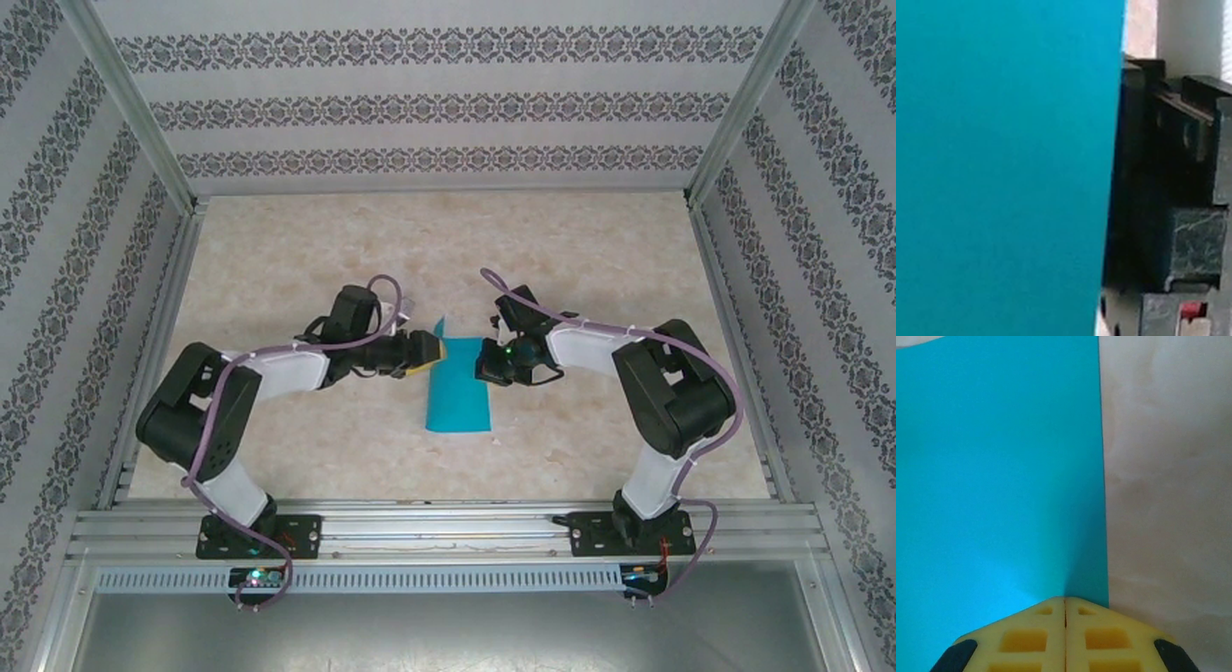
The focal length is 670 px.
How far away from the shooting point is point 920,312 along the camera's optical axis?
0.09 metres

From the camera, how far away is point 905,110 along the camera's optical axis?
8.5 cm

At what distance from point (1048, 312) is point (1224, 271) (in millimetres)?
70

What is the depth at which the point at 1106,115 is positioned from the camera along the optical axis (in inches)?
3.32

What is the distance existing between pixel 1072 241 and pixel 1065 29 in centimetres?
2.7

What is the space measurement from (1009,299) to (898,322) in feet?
0.06

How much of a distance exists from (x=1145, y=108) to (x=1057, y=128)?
0.302 ft

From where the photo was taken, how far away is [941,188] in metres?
0.09

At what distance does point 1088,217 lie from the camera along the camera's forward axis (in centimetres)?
8.8

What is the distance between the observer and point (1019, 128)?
85mm

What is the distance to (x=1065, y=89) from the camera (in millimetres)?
83

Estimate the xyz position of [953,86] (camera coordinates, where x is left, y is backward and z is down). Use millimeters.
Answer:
(14, -84, -10)

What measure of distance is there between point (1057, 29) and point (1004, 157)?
1.7 centimetres

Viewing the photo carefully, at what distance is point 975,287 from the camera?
0.09 meters

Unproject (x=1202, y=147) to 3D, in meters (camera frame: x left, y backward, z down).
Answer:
(-0.028, -0.149, -0.004)

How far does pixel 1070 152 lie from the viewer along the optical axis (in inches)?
3.38

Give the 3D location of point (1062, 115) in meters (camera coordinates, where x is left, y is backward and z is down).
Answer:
(0.000, -0.084, -0.007)

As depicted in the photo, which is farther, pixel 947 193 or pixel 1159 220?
pixel 1159 220
